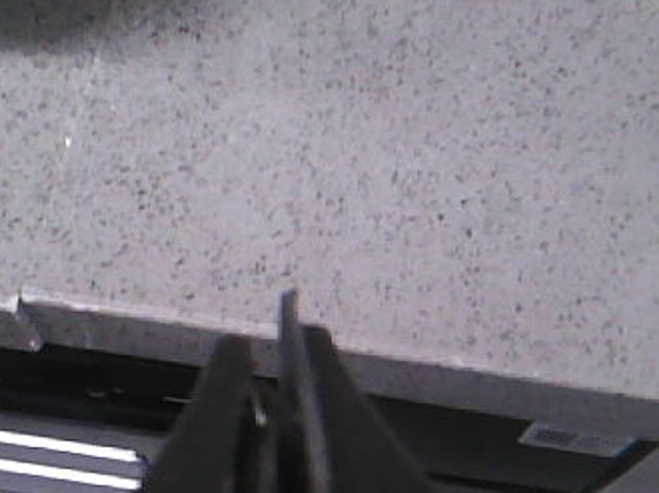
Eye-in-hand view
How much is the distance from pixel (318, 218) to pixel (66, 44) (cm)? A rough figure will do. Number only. 11
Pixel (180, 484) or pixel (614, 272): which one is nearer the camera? pixel (180, 484)
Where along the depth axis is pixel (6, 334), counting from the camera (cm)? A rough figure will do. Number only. 31
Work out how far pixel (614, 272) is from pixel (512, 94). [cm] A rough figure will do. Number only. 7
